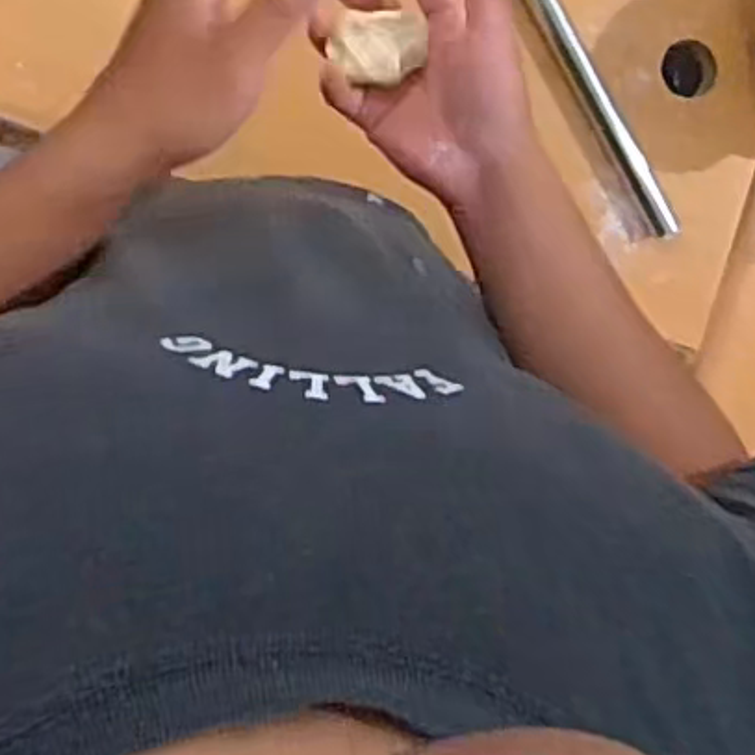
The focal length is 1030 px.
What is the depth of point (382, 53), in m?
0.548
